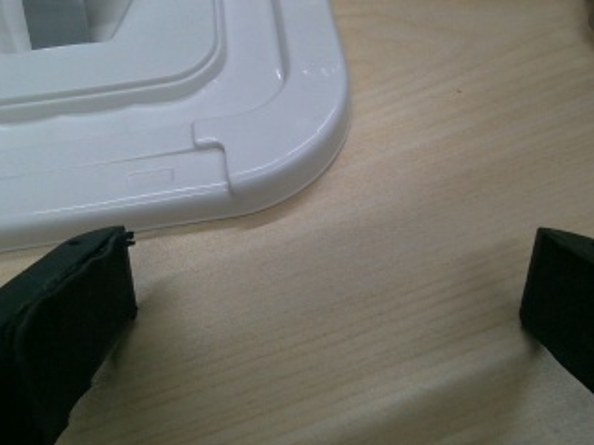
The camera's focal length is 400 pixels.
depth of pixel (583,138) (cm) = 12.3
relative depth pixel (518,188) wrt pixel (528,312) (cm) = 2.8
point-to-point distance pixel (528,312)–pixel (260,353) (cm) = 6.0
more remote of pixel (396,394) and pixel (320,43) = pixel (320,43)
camera-to-pixel (411,284) distance (cm) = 10.2
depth at pixel (260,353) (cm) = 9.5
est. distance pixel (411,284) to pixel (396,394) (cm) = 2.6
